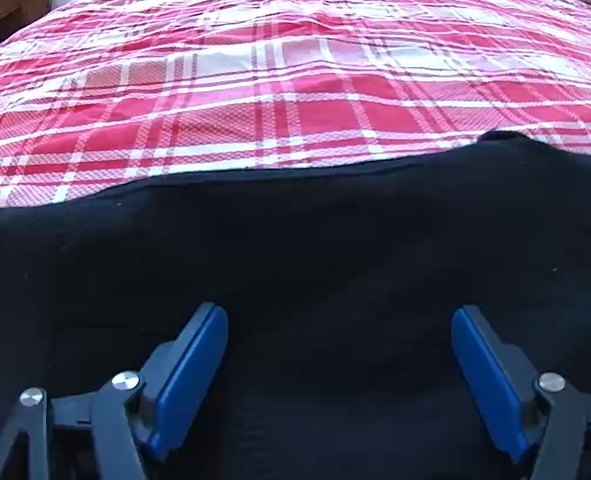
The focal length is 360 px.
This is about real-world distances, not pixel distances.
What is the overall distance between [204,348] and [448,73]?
0.267 meters

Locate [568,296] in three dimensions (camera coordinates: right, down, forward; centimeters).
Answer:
(10.7, 2.5, 11.2)

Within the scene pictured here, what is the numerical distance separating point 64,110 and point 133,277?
0.195 meters

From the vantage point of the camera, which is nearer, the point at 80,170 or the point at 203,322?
the point at 203,322

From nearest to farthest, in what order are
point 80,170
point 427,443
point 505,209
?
point 427,443 < point 505,209 < point 80,170

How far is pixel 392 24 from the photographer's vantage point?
1.077 feet

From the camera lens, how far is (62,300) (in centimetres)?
10.1

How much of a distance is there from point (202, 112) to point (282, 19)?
0.685ft

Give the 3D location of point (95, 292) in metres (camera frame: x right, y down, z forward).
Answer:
(-0.067, 0.018, 0.105)

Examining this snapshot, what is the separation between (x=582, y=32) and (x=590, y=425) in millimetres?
739

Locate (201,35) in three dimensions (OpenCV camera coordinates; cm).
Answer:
(-9.8, -19.8, 30.5)

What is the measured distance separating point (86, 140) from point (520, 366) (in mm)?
226

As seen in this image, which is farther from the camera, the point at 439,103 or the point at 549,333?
the point at 439,103

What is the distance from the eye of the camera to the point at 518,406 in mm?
60

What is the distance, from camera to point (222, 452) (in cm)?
8.8

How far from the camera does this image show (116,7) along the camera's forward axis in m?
0.446

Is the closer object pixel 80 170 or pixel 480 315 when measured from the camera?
pixel 480 315

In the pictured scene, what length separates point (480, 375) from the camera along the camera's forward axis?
8.1 cm

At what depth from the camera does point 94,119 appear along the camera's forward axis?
206 mm

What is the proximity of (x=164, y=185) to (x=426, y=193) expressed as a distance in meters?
0.100

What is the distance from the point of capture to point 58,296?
0.333 feet

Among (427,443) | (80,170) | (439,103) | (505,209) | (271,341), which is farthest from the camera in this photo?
(439,103)

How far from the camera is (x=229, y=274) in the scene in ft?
0.387
